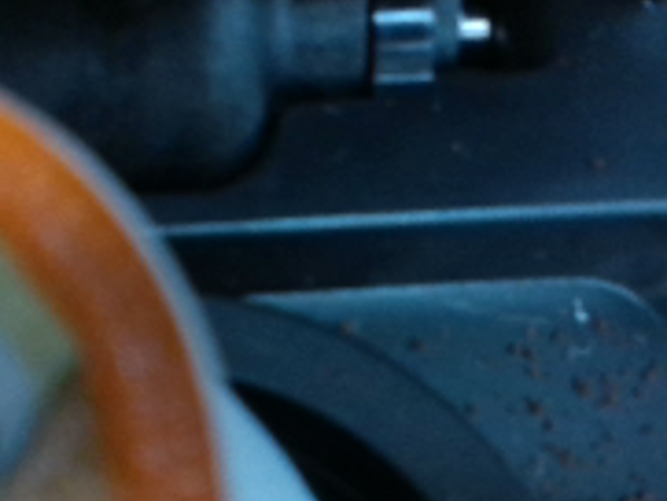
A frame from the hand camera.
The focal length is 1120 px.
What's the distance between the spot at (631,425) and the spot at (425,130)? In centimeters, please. approximately 2.7 cm
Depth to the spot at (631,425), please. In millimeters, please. approximately 87 mm
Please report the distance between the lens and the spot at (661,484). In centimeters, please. approximately 8.5 cm
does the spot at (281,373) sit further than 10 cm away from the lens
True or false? false
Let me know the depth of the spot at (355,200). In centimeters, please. approximately 8.1 cm
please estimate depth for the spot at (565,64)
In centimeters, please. approximately 8.7 cm
